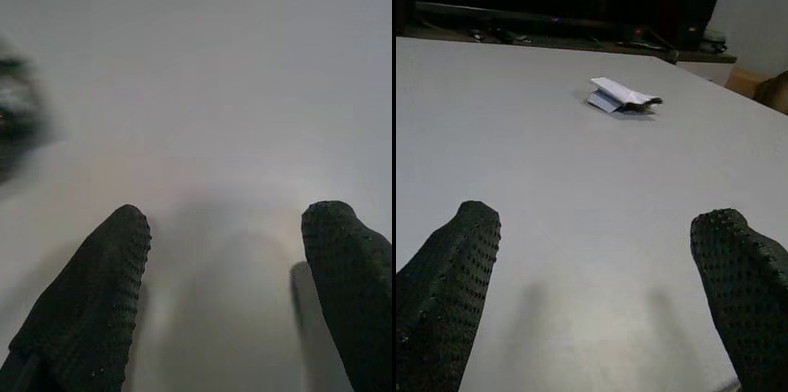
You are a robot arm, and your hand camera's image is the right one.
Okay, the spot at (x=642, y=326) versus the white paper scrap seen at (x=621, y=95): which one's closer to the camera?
The spot at (x=642, y=326) sits closer.

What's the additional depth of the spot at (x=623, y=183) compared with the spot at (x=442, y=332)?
Looks like 23.2 cm.

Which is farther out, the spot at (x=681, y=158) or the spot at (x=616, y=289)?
The spot at (x=681, y=158).

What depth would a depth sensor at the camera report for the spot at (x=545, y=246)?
Estimated at 20.7 cm.

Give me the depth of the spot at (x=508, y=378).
Roughly 13.6 cm.

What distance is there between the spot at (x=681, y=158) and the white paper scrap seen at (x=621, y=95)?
Around 13.2 cm, point to point.

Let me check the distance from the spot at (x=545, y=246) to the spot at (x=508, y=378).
8.4 cm or so.

